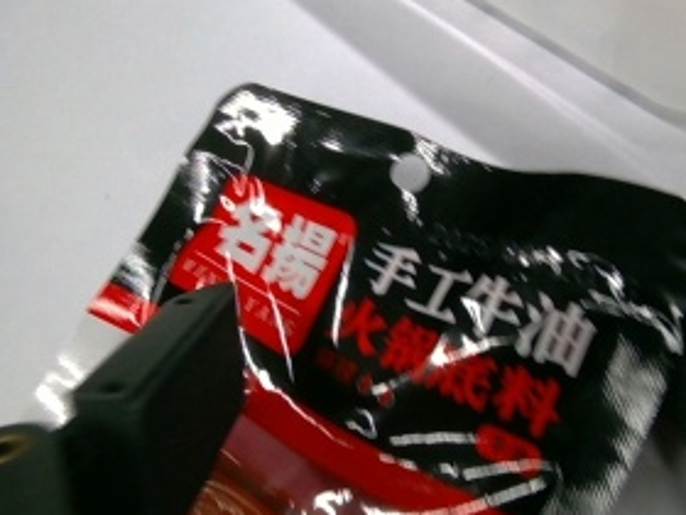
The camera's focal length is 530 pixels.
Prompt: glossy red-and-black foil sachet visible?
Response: Yes

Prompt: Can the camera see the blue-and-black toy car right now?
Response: No

